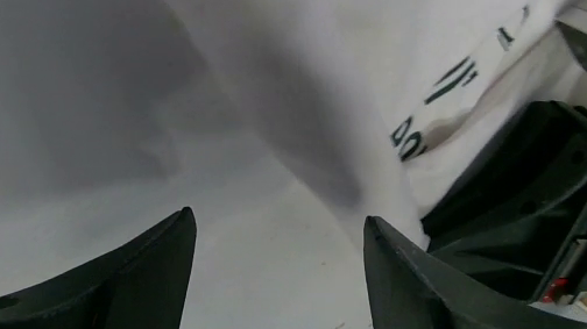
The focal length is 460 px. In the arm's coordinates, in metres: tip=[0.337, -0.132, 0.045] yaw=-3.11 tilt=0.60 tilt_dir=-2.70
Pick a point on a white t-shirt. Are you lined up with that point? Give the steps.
White t-shirt: pixel (359, 16)
Spot straight below the gripper: (231, 166)
Error right in the picture ≈ 0.053 m
Error up in the picture ≈ 0.050 m
Picture right, in the arm's axes = (cos(yaw), sin(yaw)) = (cos(-3.11), sin(-3.11)) = (-1.000, -0.032)
Picture up, in the arm's axes = (-sin(yaw), cos(yaw)) = (0.032, -1.000)
Move = error right × picture right + error up × picture up = 0.053 × (-1.000, -0.032) + 0.050 × (0.032, -1.000) = (-0.051, -0.052) m
Goal = tip + move = (0.337, -0.132) + (-0.051, -0.052) = (0.286, -0.184) m
Distance to move = √((-0.051)² + (-0.052)²) = 0.073 m
Lined up (within 0.02 m)? 0.073 ≥ 0.02, so no
